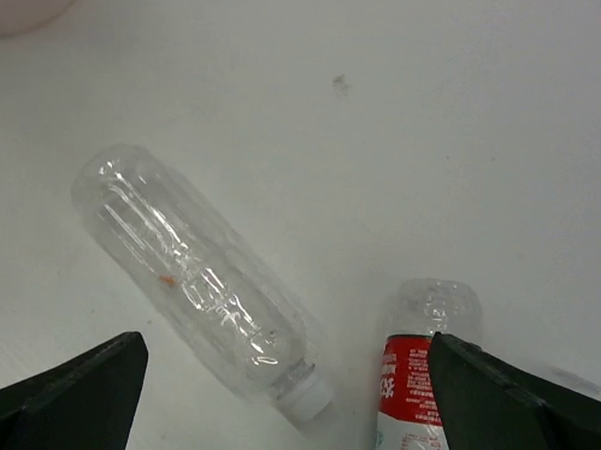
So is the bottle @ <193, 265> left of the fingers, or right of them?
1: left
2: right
1
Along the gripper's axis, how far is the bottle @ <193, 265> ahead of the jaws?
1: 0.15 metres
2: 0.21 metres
1
